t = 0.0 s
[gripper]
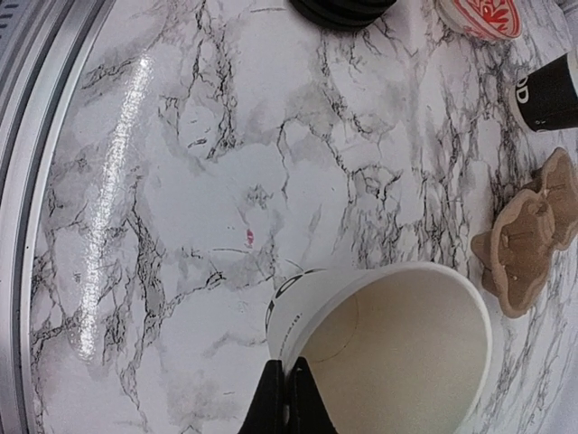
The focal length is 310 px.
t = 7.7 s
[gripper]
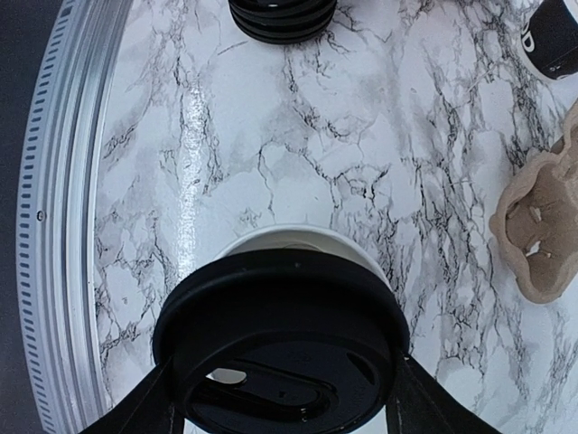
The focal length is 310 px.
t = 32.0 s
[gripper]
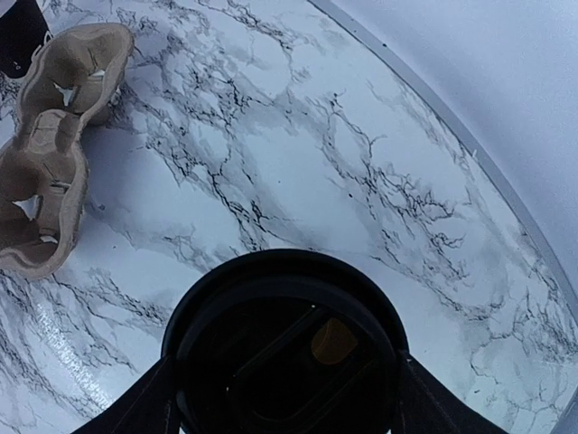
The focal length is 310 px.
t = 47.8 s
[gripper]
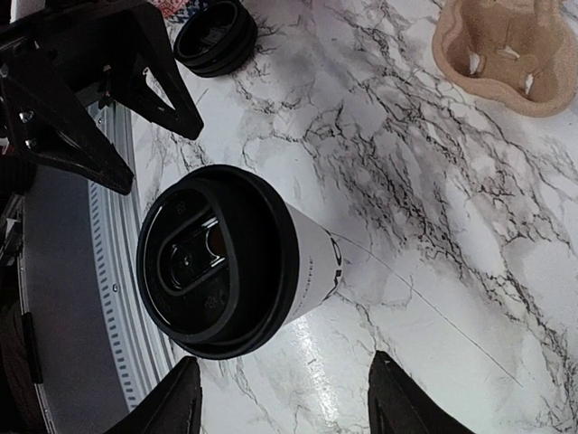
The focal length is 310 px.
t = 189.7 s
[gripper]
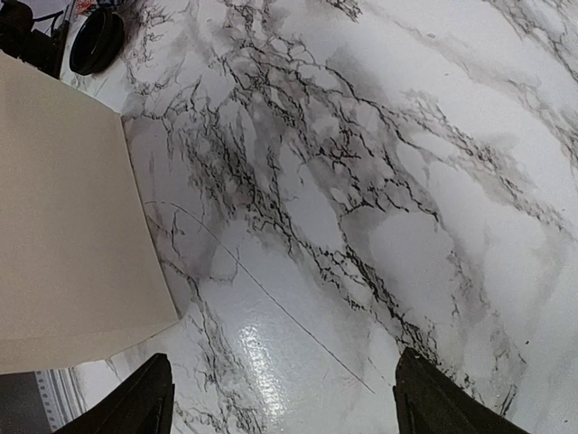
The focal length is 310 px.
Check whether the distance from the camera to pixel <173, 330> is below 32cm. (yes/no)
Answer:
Yes.
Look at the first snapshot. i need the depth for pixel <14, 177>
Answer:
16.3cm.
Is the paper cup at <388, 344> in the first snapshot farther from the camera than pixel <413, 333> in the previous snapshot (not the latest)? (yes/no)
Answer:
No.
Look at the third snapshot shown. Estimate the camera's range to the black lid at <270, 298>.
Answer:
9.5cm.
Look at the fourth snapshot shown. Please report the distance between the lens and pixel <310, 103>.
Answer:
25.9cm.
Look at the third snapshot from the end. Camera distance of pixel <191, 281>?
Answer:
21.3cm.
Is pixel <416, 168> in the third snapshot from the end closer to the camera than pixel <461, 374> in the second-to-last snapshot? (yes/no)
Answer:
No.
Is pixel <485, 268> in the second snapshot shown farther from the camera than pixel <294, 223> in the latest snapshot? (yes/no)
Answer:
Yes.
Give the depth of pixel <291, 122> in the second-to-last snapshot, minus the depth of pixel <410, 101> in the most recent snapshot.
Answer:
9.7cm.
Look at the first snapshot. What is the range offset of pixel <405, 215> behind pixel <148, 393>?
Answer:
5.3cm.
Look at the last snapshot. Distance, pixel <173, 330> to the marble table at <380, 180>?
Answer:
17.1cm.
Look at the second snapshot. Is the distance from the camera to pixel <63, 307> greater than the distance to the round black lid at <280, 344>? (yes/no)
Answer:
Yes.
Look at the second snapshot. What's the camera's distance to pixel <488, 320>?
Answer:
21.8cm.
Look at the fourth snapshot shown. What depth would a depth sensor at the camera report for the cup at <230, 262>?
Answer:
10.9cm.
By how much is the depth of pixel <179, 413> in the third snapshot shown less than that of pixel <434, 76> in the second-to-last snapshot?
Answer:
12.4cm.
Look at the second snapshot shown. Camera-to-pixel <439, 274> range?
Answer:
22.4cm.
